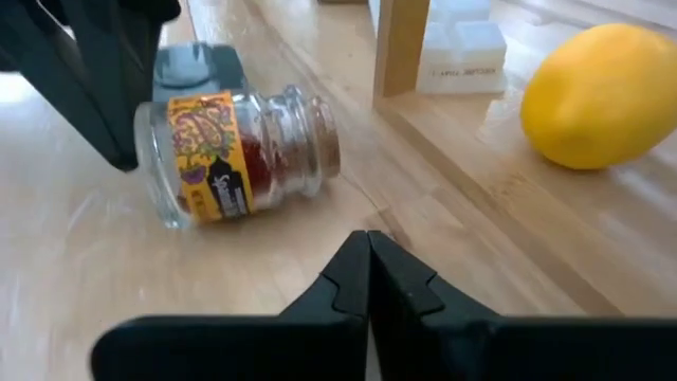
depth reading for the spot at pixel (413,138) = 159 millimetres.
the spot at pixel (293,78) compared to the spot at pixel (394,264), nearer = The spot at pixel (394,264).
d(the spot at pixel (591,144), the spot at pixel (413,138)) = 68 millimetres.
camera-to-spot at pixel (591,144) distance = 119 millimetres.
